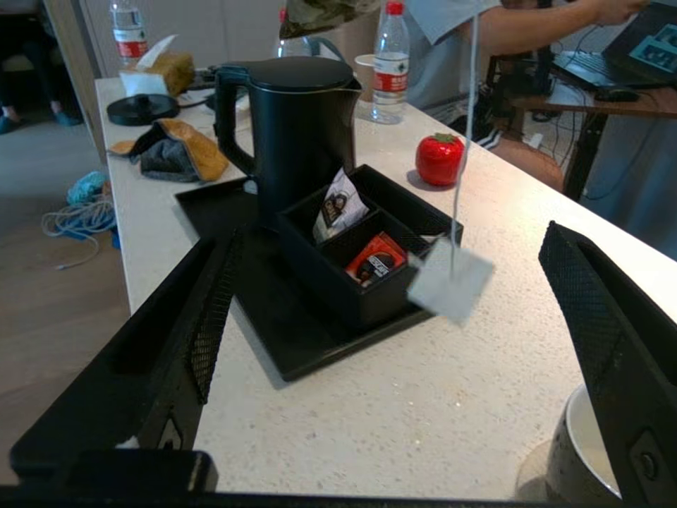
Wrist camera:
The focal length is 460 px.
Which is the more faraway one, the point at 90,207 or the point at 656,262?
=> The point at 90,207.
The point at 186,396 or the point at 87,145, farther from camera?
=> The point at 87,145.
Give me the range from the camera to the point at 37,41. Measure in cm. Spell it out.
=> Three hundred three centimetres.
Of the point at 36,42 and the point at 17,276, is the latter farther from the camera?
=> No.
how far away is the point at 186,396 from the point at 17,276
Measure in cm. Spell it out.
=> Two hundred nineteen centimetres.
Can you measure the point at 87,145 to the point at 36,42 in cm? Spell it out.
=> Seventy-nine centimetres.
